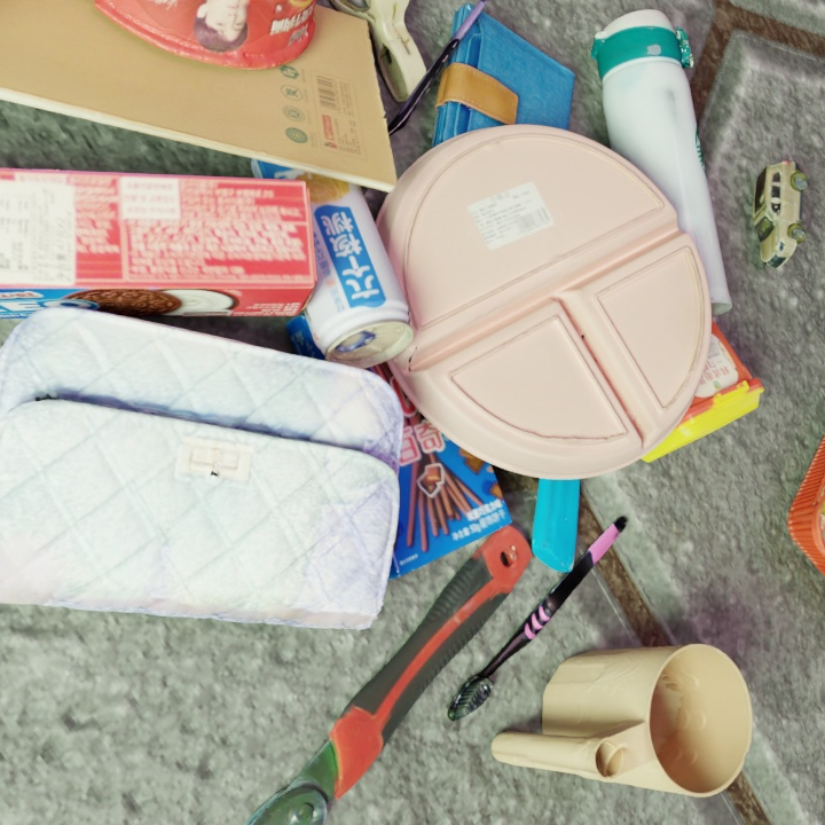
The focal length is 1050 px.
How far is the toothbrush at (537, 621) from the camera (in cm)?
66.1
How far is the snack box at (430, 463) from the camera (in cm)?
61.4
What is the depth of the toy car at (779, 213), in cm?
85.9
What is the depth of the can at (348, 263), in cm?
57.3
